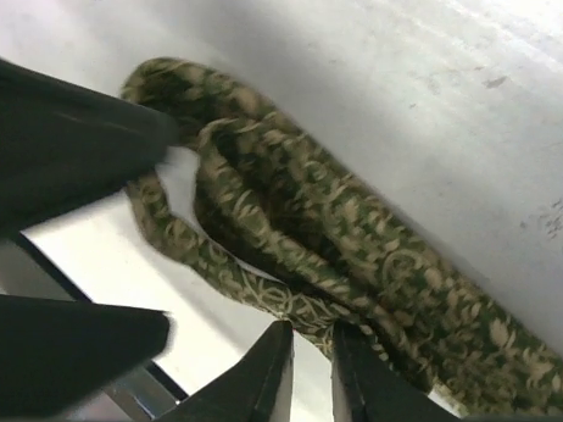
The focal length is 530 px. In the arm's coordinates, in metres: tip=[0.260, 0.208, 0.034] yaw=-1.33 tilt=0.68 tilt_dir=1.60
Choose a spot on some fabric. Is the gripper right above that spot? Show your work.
Fabric: pixel (294, 220)
Spot straight below the gripper: (310, 333)
Gap right in the picture ≈ -0.009 m
Gap up in the picture ≈ 0.033 m
Picture right, in the arm's axes = (cos(yaw), sin(yaw)) = (cos(-1.33), sin(-1.33)) = (0.238, -0.971)
Picture up, in the arm's axes = (-sin(yaw), cos(yaw)) = (0.971, 0.238)
Move = gap right × picture right + gap up × picture up = -0.009 × (0.238, -0.971) + 0.033 × (0.971, 0.238) = (0.030, 0.017) m
Target = tip + move = (0.260, 0.208) + (0.030, 0.017) = (0.290, 0.225) m
Length of the move = √(0.030² + 0.017²) = 0.034 m
Lined up (within 0.02 m)? 0.034 ≥ 0.02, so no
